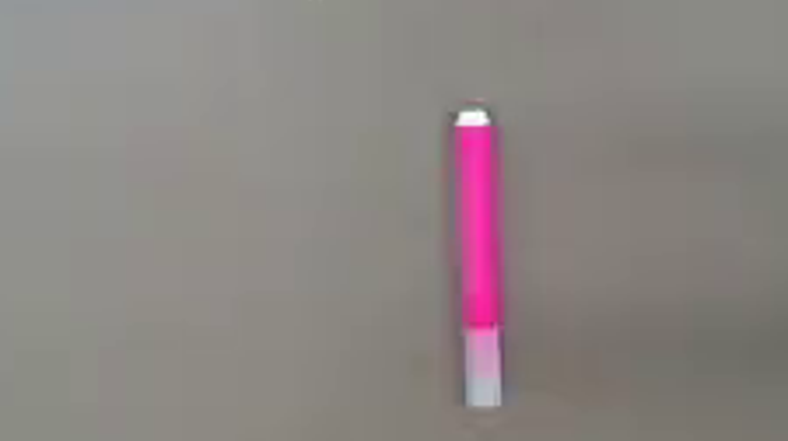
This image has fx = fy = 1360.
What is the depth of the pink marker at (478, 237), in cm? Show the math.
True size ≈ 13.4 cm
Opposite edges: (474, 110), (484, 407)
Size in pixels = √((484 - 474)² + (407 - 110)²) = 297 px
Distance from the camera = focal length × true size / size in pixels = 1360 × 13.4 / 297 = 61.4 cm
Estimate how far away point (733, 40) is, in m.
0.598
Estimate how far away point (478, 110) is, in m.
0.603
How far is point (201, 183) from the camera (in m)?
0.611
